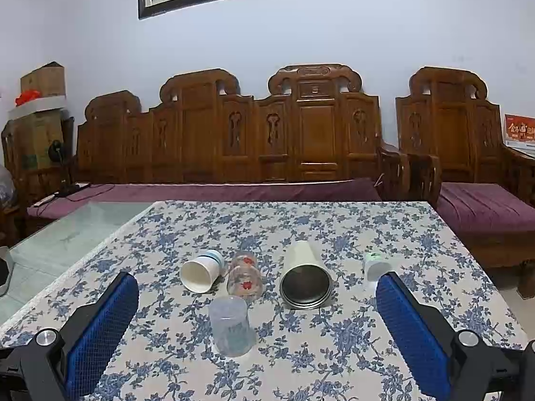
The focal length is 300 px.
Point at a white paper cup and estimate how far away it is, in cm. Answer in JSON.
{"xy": [201, 272], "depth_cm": 54.6}
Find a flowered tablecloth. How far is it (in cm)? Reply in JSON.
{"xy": [306, 397], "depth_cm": 31.1}
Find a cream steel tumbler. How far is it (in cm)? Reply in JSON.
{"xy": [304, 276], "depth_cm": 50.2}
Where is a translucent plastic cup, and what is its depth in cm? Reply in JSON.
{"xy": [231, 325], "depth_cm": 37.4}
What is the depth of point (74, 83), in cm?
194.1
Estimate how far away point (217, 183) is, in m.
1.667
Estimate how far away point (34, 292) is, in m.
0.535
